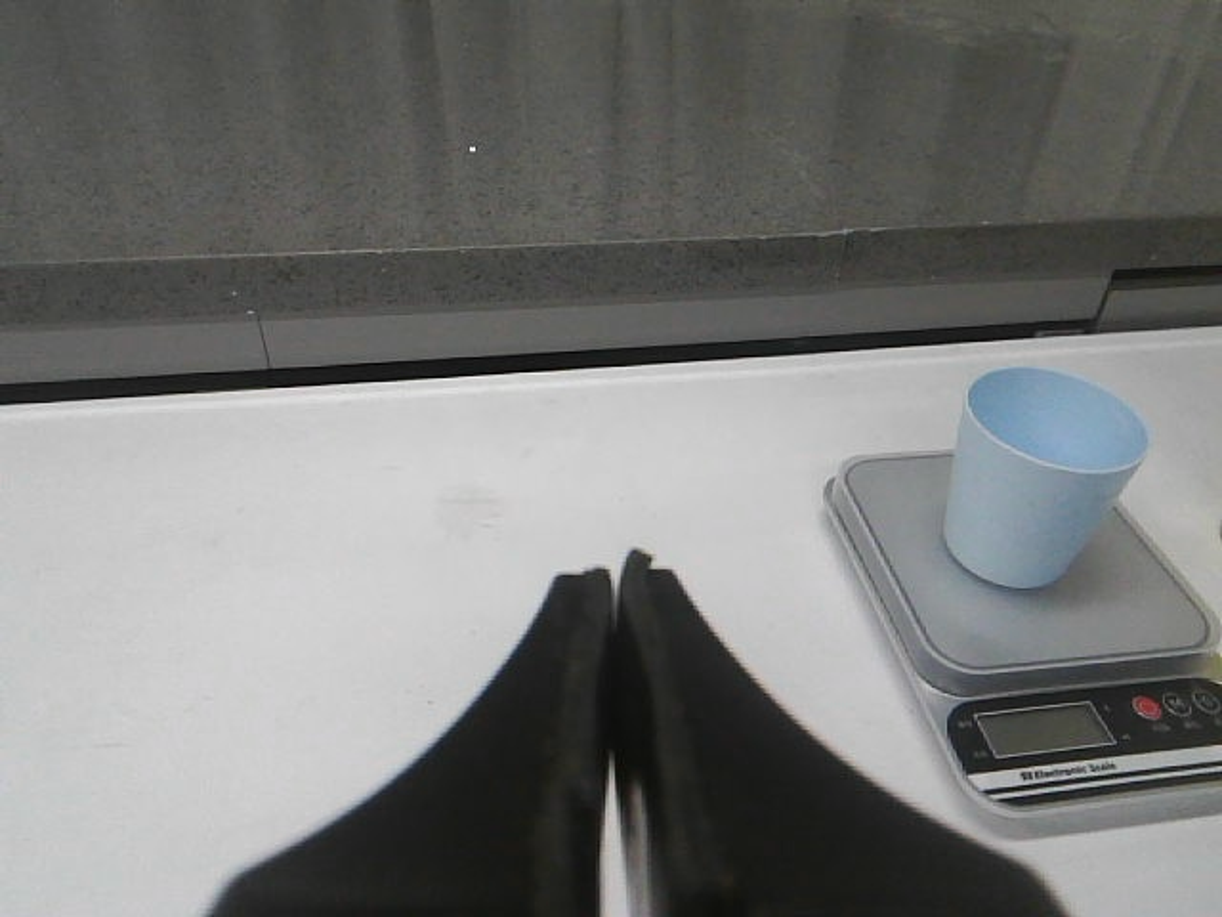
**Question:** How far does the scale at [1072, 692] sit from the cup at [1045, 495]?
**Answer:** 3.6 inches

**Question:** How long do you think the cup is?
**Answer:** 3.9 inches

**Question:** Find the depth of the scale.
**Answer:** 16.2 inches

